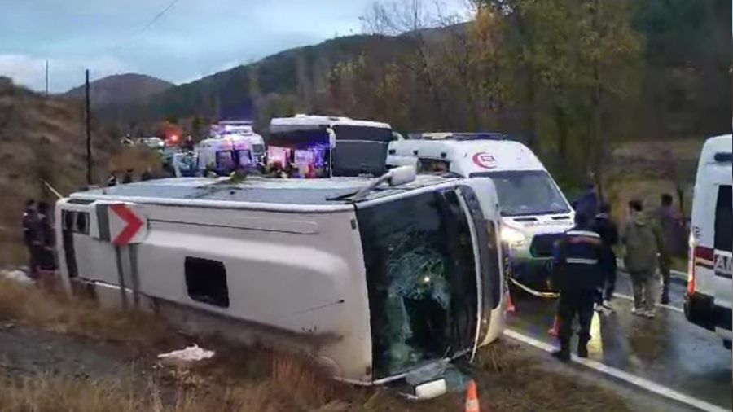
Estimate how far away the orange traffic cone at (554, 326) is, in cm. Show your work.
Opposite edges: (556, 314), (552, 336)
Real size ≈ 24.5 cm
Apparent size = √((556 − 552)² + (336 − 314)²) = 22 px
Focal length ≈ 900 px
Depth = focal length × real size / apparent size = 900 × 24.5 / 22 = 1002.3 cm
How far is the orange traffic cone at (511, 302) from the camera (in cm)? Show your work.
Opposite edges: (510, 292), (509, 312)
Real size ≈ 25.6 cm
Apparent size = √((510 − 509)² + (312 − 292)²) = 20 px
Depth = focal length × real size / apparent size = 900 × 25.6 / 20 = 1152.0 cm
